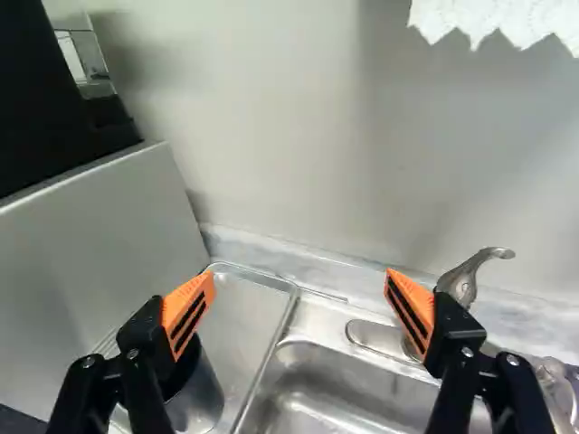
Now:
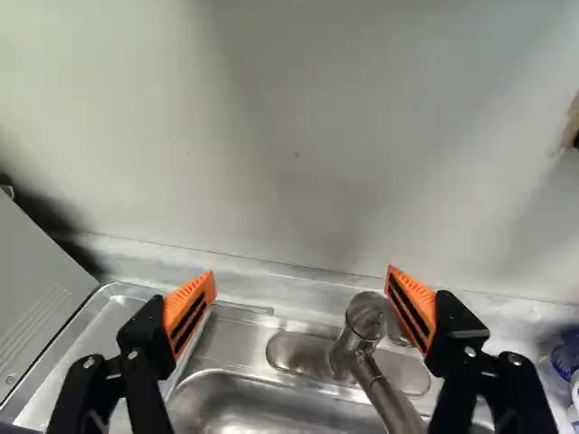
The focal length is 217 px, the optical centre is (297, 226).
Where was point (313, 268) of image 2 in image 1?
[389, 265]
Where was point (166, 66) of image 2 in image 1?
[325, 109]
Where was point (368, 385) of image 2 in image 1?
hidden
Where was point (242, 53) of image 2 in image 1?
[380, 103]
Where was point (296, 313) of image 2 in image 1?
[368, 304]
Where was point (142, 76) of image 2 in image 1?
[306, 114]
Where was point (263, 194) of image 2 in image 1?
[364, 198]
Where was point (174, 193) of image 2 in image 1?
[293, 194]
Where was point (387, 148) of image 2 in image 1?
[473, 167]
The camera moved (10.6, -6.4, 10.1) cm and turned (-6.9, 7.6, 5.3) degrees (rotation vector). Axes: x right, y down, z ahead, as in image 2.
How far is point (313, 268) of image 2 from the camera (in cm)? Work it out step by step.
Match in image 1: (389, 265)
Lens distortion: small
Corrected for the turn = (389, 265) rotated by (6.9, -7.6, -5.3) degrees = (358, 230)
Parallax in x = 358 - 313 = 45 px
Pixels from centre = 358 - 297 = 61 px
Depth = (focal length * move right - pixels from centre * move ahead) / parallax = (217 * 10.6 - 61 * 10.1) / 45 = (2300.2 - 616.1) / 45 = 1684.1 / 45 = 37.4 cm
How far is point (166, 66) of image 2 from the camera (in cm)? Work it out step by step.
Match in image 1: (325, 109)
Lens distortion: small
Corrected for the turn = (325, 109) rotated by (6.9, -7.6, -5.3) degrees = (284, 73)
Parallax in x = 284 - 166 = 118 px
Pixels from centre = 284 - 297 = -13 px
Depth = (focal length * move right - pixels from centre * move ahead) / parallax = (217 * 10.6 - (-13) * 10.1) / 118 = (2300.2 - (-131.3)) / 118 = 2431.5 / 118 = 20.6 cm
